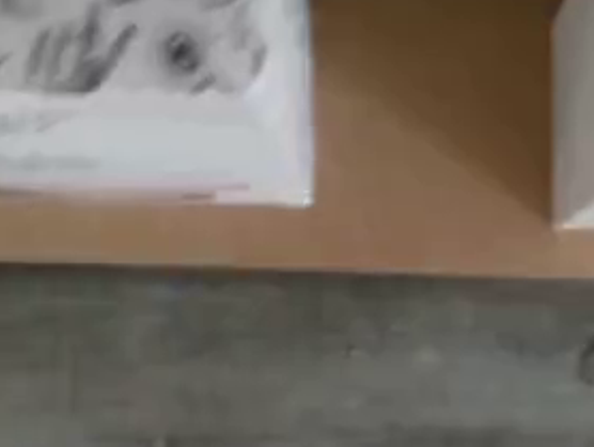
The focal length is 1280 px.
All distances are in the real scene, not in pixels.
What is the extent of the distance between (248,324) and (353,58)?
0.115 meters

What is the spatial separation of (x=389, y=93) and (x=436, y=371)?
0.372 ft

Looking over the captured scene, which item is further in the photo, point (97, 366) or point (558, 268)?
point (97, 366)

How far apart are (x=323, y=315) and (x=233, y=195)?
0.387 feet

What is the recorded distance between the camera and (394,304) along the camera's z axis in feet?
1.530

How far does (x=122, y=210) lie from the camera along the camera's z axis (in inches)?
15.90

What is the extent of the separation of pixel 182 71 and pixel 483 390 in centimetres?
26.9

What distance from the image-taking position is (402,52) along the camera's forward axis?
40.4 cm

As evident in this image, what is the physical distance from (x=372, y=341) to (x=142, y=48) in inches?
10.25

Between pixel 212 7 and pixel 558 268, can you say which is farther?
pixel 558 268

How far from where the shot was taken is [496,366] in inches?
18.16

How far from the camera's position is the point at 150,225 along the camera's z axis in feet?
1.325

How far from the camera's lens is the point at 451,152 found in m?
0.401

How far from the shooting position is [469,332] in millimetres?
463

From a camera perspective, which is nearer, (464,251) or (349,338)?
(464,251)

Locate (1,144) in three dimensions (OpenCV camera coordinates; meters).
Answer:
(-0.060, -0.016, 0.268)

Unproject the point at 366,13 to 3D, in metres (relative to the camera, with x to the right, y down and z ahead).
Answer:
(0.022, -0.066, 0.406)

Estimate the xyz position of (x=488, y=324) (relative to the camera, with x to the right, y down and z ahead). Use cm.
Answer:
(6.9, 3.7, 46.3)

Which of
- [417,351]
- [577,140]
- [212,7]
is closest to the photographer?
[212,7]

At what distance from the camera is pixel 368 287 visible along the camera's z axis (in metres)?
0.467

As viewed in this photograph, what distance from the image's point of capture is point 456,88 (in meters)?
0.402

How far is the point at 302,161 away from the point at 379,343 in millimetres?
132

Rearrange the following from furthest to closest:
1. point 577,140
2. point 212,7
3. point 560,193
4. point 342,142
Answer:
1. point 342,142
2. point 560,193
3. point 577,140
4. point 212,7
